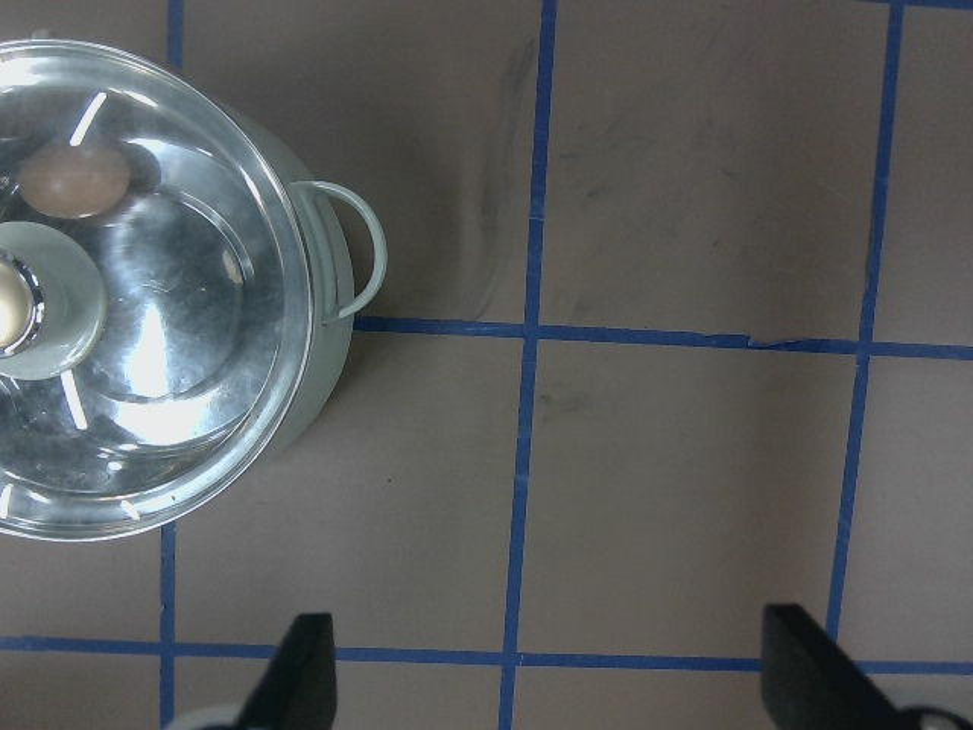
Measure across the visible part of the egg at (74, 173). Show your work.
Real size ~ 4.0 cm
Edges: (74, 146), (74, 218)
Apparent size = 218 - 146 = 72 px
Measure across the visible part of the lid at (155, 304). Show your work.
Real size ~ 22.4 cm
Edges: (155, 67), (155, 525)
Apparent size = 525 - 67 = 458 px
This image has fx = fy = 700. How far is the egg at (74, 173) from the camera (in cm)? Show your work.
Distance from the camera = focal length * real size / apparent size = 700 * 4.0 / 72 = 38.9 cm
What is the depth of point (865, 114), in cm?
47.8
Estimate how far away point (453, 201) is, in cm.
47.3
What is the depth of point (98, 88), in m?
0.342
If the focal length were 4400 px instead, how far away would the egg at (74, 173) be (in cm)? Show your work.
Distance from the camera = focal length * real size / apparent size = 4400 * 4.0 / 72 = 244.4 cm
